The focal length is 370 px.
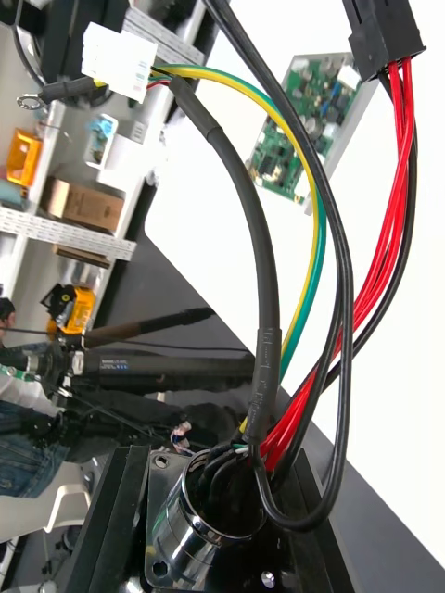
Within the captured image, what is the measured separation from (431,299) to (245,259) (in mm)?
375

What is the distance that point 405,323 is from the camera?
1.548ft

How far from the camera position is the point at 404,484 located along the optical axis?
0.435m

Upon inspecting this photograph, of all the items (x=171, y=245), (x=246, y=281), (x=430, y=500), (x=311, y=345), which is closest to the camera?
(x=430, y=500)

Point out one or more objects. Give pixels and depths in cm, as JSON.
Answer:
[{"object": "board", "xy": [319, 108], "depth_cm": 47.5}]

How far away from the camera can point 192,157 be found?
101.3 cm

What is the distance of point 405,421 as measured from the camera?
450 mm

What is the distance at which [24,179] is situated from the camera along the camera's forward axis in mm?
2188

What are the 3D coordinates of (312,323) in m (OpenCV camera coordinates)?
(0.144, 0.044, 0.561)

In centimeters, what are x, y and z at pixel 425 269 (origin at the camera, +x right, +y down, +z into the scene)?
(26.6, -3.4, 46.4)

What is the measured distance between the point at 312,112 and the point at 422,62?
0.191 metres

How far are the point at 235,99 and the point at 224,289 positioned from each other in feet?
1.542

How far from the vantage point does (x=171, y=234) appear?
1.019 m

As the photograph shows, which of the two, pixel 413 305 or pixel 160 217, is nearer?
pixel 413 305

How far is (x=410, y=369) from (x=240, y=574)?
446 mm

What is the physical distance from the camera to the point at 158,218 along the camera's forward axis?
1.105m

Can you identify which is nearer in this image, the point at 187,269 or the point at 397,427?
the point at 397,427

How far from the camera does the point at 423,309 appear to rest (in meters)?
0.458
